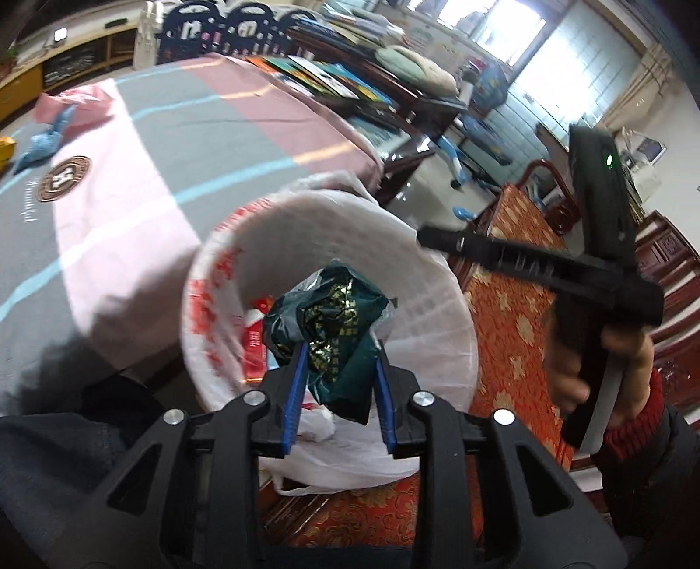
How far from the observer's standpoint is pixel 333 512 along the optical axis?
205 millimetres

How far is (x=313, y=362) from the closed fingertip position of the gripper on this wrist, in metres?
0.025

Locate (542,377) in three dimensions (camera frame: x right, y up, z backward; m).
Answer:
(0.450, -0.212, -0.441)

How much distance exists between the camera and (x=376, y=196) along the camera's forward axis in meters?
0.626

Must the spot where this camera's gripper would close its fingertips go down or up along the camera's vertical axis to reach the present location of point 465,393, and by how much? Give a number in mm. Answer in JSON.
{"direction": "down", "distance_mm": 74}

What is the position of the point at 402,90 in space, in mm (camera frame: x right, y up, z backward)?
(158, 474, -533)

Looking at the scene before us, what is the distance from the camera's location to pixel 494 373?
1.286ft

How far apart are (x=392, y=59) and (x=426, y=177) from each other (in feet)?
3.419

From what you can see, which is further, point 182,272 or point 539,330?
point 539,330

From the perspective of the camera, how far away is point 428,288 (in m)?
0.309

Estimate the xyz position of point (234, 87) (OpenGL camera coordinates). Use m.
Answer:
(-0.188, 0.350, -0.365)

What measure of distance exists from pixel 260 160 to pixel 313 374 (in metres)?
0.265

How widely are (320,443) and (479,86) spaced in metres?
1.850

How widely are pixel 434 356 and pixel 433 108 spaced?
706 millimetres

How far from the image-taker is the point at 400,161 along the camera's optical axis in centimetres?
44.7

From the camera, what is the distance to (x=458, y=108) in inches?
30.27

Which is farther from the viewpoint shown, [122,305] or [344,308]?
[122,305]

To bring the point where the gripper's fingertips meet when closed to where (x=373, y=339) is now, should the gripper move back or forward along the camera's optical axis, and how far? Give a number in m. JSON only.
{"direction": "back", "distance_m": 0.027}

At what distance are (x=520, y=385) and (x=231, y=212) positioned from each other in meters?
0.552

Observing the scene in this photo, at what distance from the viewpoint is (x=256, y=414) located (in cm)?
6.8

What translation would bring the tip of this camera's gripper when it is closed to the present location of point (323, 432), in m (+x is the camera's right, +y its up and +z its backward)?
(-0.016, -0.125, -0.123)

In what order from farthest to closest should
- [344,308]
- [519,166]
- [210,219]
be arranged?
[519,166] > [210,219] > [344,308]

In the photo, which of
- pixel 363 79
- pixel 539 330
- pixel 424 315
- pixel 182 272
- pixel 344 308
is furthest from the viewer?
pixel 363 79

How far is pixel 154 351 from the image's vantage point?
0.208 meters

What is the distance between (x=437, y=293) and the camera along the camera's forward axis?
29.9 cm

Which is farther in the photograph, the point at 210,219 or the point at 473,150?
the point at 473,150

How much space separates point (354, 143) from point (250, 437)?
16.21 inches
